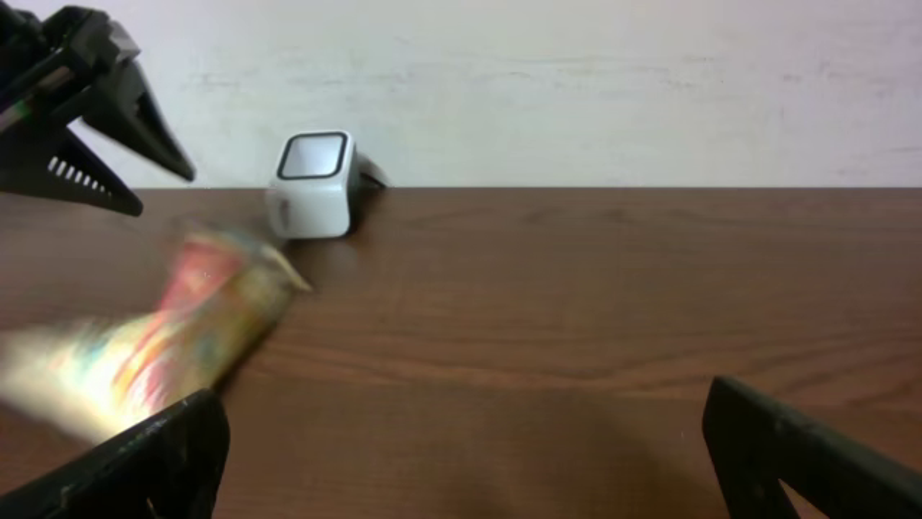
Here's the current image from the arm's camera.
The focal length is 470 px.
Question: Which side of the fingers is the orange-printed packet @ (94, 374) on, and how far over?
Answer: Left: 24.4 centimeters.

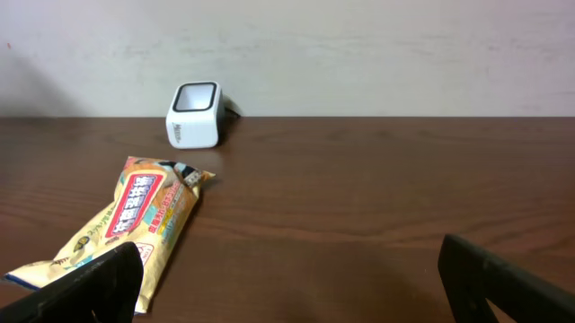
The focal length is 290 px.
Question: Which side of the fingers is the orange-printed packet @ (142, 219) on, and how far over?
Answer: Left: 14.9 centimeters.

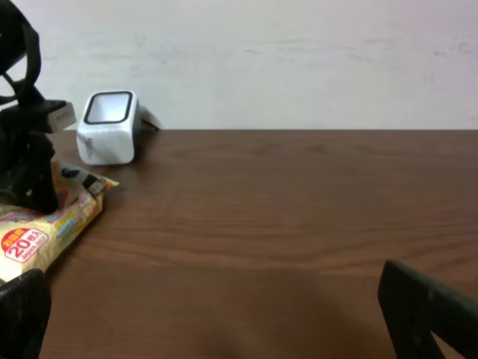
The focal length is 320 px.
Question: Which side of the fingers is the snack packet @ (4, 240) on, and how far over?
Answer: Left: 19.5 centimeters.

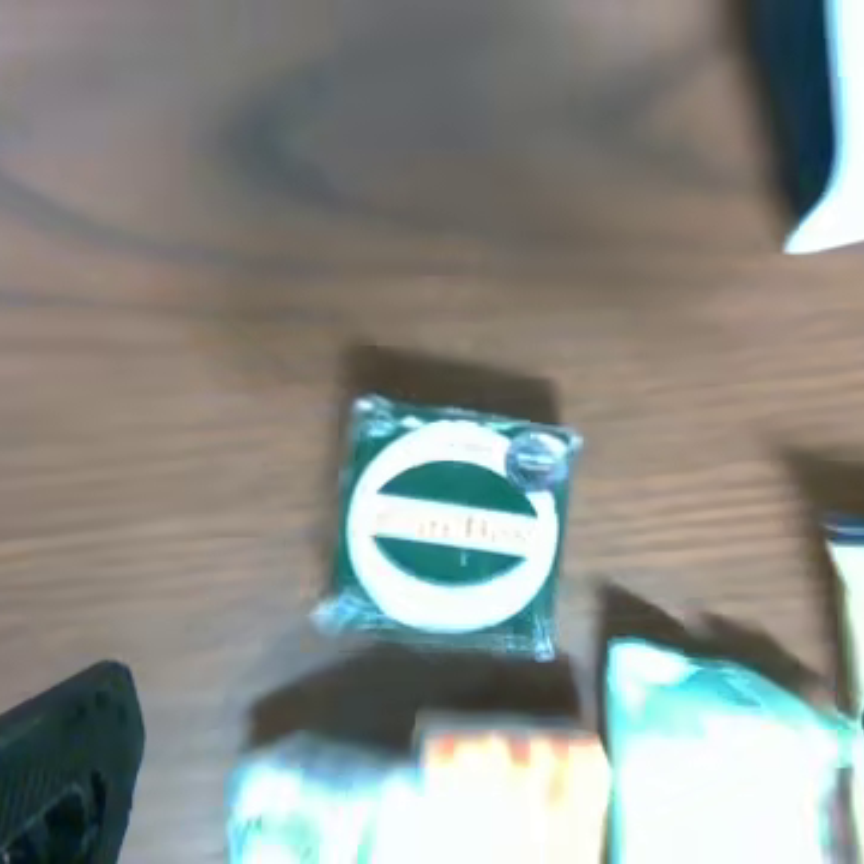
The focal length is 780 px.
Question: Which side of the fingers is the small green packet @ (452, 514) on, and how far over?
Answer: Left: 1.2 centimeters.

